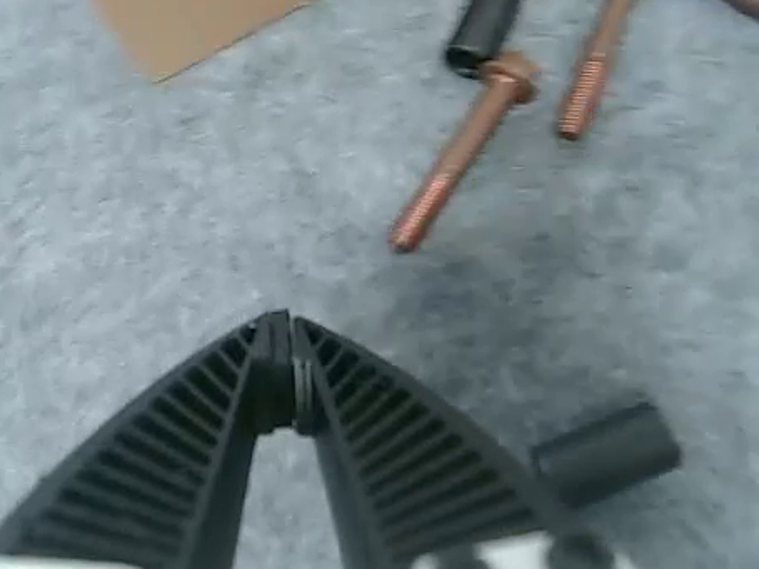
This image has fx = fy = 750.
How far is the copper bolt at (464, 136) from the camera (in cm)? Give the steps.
Real span ~ 7.2 cm
Edges: (390, 233), (525, 59)
Span in the image = sqrt((525 - 390)**2 + (233 - 59)**2) = 220 px
Distance from the camera = focal length * real span / span in the image = 750 * 7.2 / 220 = 24.5 cm
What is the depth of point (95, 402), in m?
0.24
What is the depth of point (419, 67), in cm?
27.1
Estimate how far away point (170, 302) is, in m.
0.25
